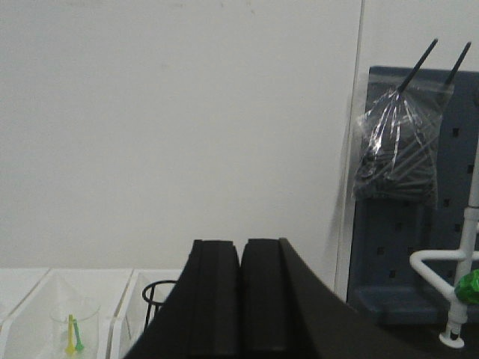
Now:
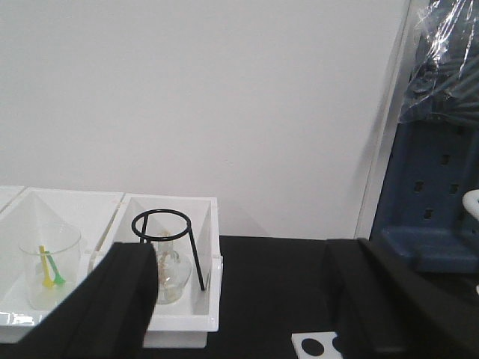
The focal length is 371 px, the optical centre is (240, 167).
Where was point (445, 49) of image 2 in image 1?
[379, 145]
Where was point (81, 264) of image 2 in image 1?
[102, 329]
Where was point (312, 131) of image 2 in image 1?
[287, 208]
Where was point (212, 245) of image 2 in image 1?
hidden
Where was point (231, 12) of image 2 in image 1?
[217, 122]
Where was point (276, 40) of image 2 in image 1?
[253, 140]
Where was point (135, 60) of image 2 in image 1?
[143, 160]
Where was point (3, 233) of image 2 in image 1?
[36, 307]
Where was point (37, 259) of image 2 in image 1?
[63, 327]
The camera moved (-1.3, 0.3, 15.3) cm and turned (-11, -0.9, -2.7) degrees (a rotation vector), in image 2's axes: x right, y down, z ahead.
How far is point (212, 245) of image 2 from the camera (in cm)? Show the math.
Same point in image 1: hidden, so can't triangulate
Estimated depth ≈ 51.2 cm
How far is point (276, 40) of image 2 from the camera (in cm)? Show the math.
Same point in image 1: (253, 140)
Lens distortion: small
Corrected for the turn = (253, 140) rotated by (11, 0.9, 2.7) degrees = (262, 67)
Shift in y = 67 - 40 = 27 px
Pixels from centre = 67 - 167 = -100 px
Depth = (focal length * move down - pixels from centre * move ahead) / shift = (371 * 0.3 - (-100) * 15.3) / 27 = (111.3 - (-1530)) / 27 = 1641.3 / 27 = 60.8 cm
